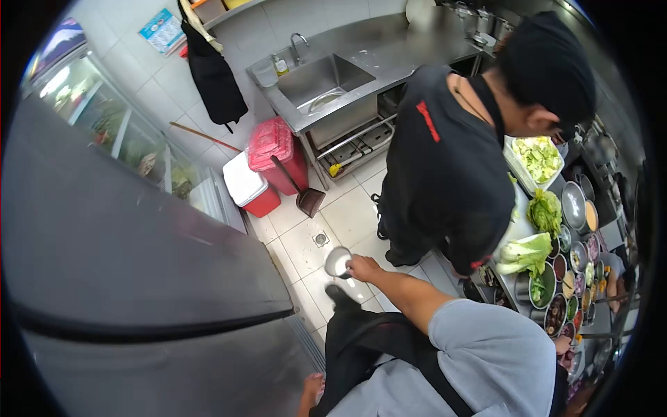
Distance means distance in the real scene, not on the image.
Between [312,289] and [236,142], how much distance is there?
124.5cm

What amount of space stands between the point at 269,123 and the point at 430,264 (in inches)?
58.45

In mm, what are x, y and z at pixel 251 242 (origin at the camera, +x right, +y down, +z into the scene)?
(-469, 179, 1295)

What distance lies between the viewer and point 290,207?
1.75 metres

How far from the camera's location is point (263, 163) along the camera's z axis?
1.25 metres

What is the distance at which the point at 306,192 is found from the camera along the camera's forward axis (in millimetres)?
1750

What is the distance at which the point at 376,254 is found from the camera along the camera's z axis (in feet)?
4.91

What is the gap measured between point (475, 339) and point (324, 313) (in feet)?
4.29

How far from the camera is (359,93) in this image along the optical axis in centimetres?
102.5

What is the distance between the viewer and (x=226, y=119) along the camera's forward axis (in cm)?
117.7

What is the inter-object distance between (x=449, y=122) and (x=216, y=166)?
1658 mm

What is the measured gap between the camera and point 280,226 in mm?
1716

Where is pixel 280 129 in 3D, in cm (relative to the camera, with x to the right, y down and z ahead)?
(-29.8, -55.2, 130.4)

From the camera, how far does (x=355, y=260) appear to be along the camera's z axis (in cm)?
71.5

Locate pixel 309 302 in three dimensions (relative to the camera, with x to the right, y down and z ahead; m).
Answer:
(-0.112, 0.618, 1.405)

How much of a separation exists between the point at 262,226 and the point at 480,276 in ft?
5.22

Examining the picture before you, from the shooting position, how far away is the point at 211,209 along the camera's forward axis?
1.25 m

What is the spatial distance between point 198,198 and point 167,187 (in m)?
0.27
